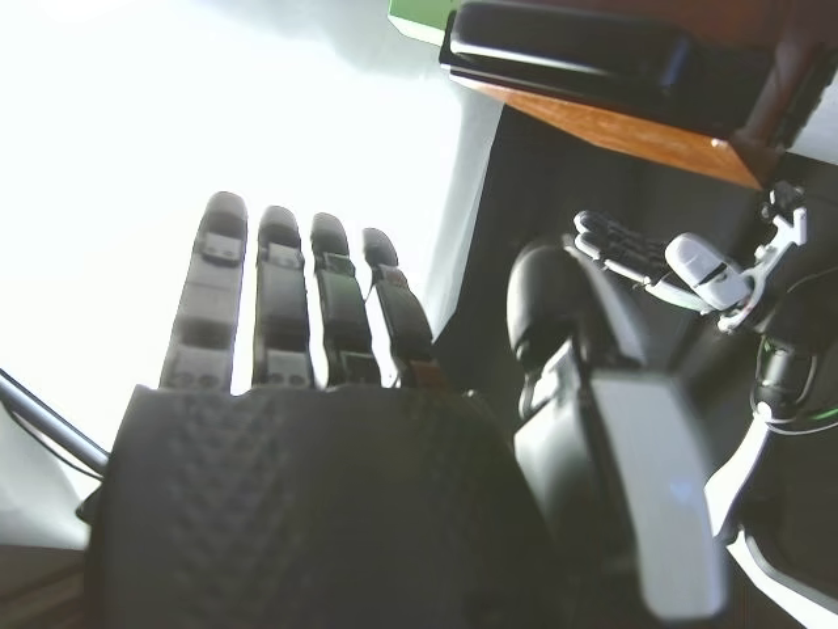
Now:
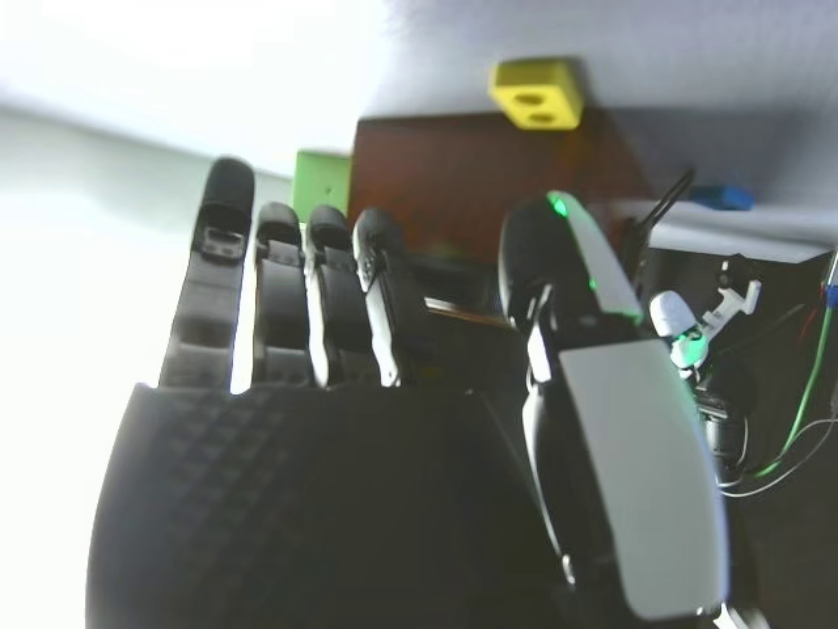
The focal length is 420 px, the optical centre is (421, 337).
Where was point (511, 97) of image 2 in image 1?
out of view
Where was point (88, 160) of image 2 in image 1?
out of view
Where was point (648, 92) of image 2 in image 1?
out of view
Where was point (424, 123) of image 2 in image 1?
out of view
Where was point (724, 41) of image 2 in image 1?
out of view
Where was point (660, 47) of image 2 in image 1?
out of view
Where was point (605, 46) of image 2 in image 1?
out of view
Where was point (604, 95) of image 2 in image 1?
out of view
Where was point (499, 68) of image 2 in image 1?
out of view
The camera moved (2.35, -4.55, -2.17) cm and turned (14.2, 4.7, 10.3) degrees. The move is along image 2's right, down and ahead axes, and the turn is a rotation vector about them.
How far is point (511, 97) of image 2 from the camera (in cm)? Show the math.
Same point in image 1: out of view, so can't triangulate
Depth by eye ≈ 14.0 cm
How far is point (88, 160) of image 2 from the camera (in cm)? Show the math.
Same point in image 1: out of view, so can't triangulate
Depth by eye ≈ 36.4 cm
